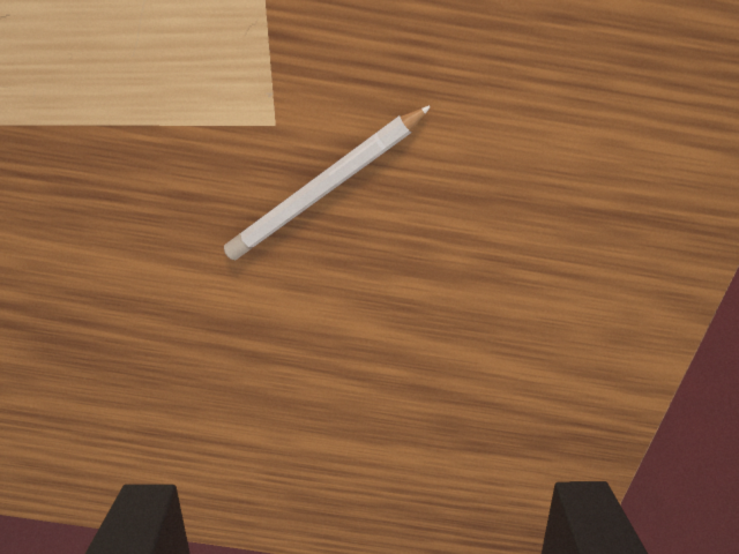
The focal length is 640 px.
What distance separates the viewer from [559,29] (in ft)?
0.884

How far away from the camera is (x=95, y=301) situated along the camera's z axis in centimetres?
34.8

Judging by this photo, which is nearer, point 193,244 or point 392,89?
point 392,89

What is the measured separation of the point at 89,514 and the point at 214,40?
330 mm

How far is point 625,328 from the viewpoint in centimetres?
34.0

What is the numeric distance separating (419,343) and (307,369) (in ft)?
0.218

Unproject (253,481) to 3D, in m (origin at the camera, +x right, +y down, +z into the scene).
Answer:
(-0.075, 0.132, 0.410)

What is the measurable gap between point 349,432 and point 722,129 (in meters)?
0.255

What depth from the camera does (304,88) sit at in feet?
0.941

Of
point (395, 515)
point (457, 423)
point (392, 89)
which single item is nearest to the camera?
point (392, 89)

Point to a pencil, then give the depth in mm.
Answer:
(325, 182), 299 mm

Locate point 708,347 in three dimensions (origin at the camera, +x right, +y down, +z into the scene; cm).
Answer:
(61.8, 13.0, 115.9)

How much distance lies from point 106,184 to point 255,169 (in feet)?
0.248

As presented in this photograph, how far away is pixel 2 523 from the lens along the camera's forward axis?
4.887 ft

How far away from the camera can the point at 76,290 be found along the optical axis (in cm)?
34.5

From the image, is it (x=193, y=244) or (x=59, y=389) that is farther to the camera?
(x=59, y=389)

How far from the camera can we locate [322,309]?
13.53 inches

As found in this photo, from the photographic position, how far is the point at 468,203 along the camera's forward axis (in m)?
0.310
